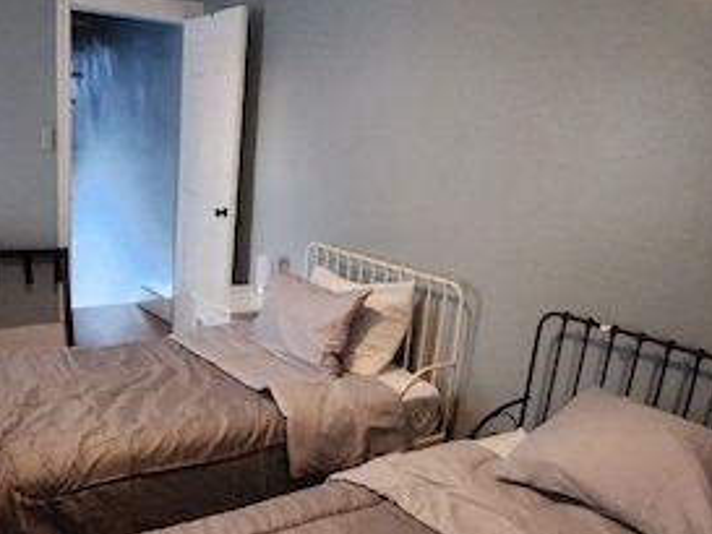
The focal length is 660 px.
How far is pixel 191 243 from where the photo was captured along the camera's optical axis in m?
4.14

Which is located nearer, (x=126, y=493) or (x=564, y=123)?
(x=126, y=493)

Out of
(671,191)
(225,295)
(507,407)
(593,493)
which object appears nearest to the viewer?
(593,493)

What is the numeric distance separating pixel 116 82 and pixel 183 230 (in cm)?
224

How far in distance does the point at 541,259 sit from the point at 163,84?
377 cm

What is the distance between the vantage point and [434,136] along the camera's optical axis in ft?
9.40

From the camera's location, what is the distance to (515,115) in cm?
259

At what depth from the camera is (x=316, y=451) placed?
7.35 ft

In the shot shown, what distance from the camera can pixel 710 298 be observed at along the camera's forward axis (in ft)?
7.01

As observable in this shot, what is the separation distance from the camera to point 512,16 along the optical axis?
8.50 ft

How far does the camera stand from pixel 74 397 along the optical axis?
208 centimetres

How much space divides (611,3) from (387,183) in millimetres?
1088

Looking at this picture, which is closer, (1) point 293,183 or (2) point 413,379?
(2) point 413,379

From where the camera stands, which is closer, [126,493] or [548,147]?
[126,493]

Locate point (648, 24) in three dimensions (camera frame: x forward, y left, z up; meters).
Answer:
(2.25, -0.84, 0.71)

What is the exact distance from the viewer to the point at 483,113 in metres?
2.69

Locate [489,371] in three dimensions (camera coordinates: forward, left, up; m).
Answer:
(2.72, -0.49, -0.43)

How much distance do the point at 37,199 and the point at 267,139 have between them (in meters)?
1.43

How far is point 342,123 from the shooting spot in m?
3.27

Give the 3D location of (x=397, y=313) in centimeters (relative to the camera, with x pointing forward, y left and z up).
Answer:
(279, -14, -21)

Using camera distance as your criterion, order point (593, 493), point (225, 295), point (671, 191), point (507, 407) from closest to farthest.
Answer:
point (593, 493) < point (671, 191) < point (507, 407) < point (225, 295)

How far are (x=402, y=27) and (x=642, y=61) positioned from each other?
3.45ft

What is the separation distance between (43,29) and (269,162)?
149 centimetres
